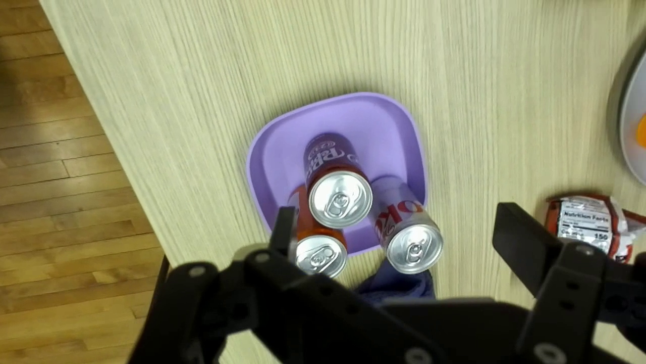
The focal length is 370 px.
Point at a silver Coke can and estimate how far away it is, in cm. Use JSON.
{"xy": [407, 230], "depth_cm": 33.5}
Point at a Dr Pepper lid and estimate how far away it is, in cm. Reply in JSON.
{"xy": [339, 190], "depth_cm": 30.6}
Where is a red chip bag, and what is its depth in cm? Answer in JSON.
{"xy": [586, 218], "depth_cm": 43.5}
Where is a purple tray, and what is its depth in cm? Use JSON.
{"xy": [362, 115], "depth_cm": 39.0}
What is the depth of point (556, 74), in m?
0.39
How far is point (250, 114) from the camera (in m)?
0.38
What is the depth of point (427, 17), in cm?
35.7
